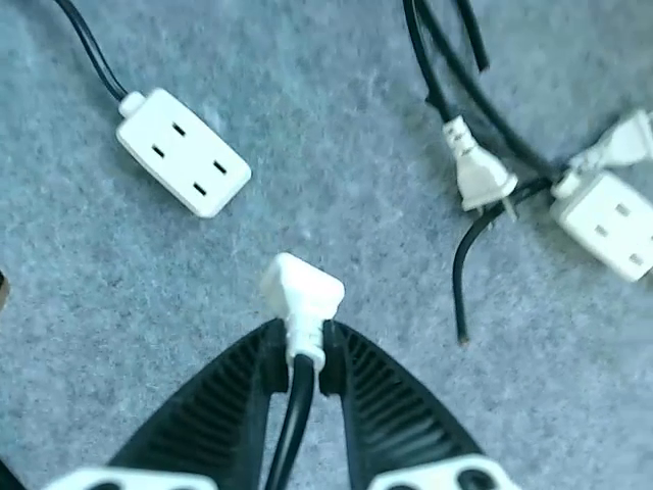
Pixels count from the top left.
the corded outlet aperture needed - 2.9 cm.
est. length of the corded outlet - 5.8 cm.
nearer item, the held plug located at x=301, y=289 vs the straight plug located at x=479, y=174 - The held plug.
